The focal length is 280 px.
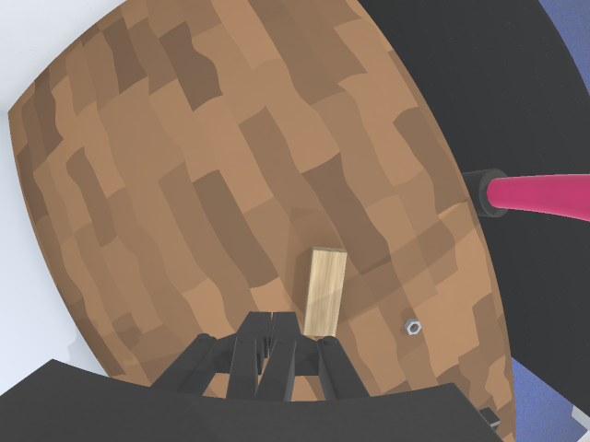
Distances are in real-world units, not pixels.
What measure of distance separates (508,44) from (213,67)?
632 millimetres

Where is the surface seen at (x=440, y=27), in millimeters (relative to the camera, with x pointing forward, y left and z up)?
(576, -407, 544)

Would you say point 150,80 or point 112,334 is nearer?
point 150,80

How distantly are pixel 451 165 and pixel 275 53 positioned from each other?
1.178ft

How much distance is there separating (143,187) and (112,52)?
30.4cm

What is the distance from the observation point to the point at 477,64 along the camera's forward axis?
542mm

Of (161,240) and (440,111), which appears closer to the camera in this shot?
(161,240)

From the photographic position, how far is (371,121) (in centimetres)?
42.4

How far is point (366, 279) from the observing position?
1.457 ft

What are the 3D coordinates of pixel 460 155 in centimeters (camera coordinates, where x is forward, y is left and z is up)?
(84.4, -58.0, 23.1)

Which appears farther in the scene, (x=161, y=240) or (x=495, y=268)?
(x=495, y=268)

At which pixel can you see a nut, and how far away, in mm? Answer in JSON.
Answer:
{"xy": [410, 324], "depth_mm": 437}

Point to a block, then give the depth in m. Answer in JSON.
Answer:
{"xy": [324, 291], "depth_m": 0.411}

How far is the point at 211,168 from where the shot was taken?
429mm

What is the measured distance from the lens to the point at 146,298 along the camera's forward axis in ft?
1.462

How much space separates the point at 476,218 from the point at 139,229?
1.977 feet

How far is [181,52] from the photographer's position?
1.351 ft

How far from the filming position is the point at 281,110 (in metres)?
0.423

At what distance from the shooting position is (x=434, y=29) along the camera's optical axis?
1.982 ft
